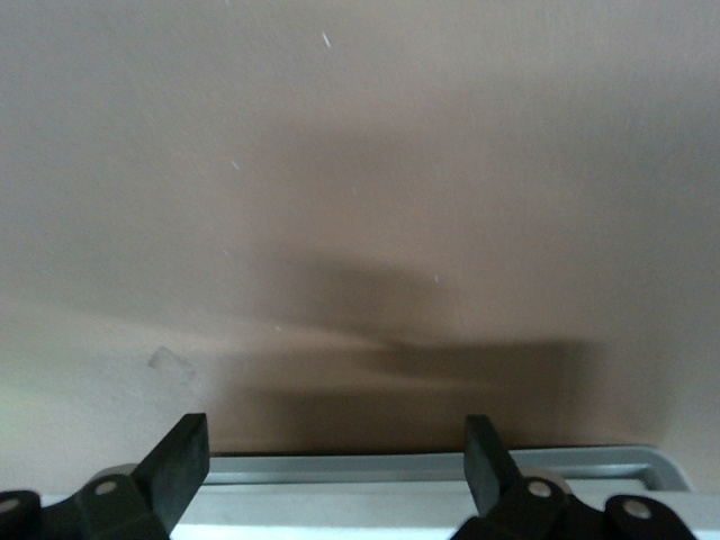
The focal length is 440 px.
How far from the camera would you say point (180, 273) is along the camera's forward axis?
20.6 centimetres

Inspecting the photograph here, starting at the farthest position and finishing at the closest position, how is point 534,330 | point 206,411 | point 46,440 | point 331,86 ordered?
1. point 46,440
2. point 206,411
3. point 534,330
4. point 331,86

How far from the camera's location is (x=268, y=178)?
0.576 feet

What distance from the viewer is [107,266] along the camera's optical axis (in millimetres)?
208

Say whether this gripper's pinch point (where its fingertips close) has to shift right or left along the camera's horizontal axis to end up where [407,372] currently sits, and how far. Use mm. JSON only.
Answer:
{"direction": "right", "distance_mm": 33}

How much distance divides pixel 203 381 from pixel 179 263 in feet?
0.253

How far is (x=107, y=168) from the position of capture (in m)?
0.181

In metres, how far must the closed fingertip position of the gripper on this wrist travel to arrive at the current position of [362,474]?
0.098

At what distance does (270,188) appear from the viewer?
17.8 cm

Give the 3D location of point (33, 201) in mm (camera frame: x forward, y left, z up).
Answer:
(194, 148, 33)

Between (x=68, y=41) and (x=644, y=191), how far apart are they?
218 millimetres

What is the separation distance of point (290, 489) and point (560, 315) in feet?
0.508

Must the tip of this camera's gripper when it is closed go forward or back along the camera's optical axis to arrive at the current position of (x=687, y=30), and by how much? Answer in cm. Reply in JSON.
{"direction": "back", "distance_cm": 3.0}

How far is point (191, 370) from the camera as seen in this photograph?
24.0cm

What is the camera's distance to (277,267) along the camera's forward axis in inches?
7.78

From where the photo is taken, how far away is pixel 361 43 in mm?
146

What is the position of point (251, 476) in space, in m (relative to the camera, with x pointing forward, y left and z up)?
(0.258, 0.067, -0.120)

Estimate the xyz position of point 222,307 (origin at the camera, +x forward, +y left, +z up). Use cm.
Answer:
(21.4, 6.9, -1.6)

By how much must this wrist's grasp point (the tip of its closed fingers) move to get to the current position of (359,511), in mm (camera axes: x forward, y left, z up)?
(26, -9, -42)

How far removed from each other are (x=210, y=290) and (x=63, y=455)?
200mm

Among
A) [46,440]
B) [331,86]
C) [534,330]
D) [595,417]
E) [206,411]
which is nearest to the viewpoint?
[331,86]

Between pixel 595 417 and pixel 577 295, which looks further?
pixel 595 417

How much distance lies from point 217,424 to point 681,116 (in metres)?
0.269

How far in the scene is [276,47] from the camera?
15.0cm

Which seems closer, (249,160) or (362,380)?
(249,160)

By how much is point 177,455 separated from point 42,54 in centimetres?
15.2
